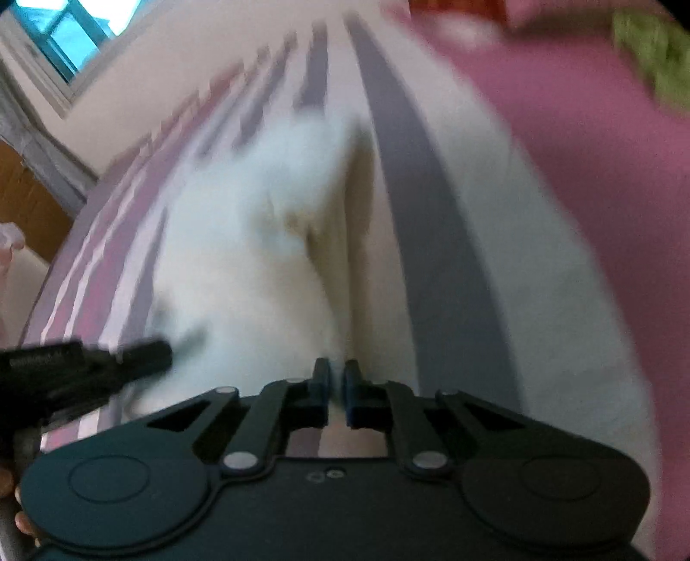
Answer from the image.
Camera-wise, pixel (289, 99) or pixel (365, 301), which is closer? Pixel (365, 301)
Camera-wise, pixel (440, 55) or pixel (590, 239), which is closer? Pixel (590, 239)
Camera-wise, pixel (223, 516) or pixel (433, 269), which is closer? Pixel (223, 516)
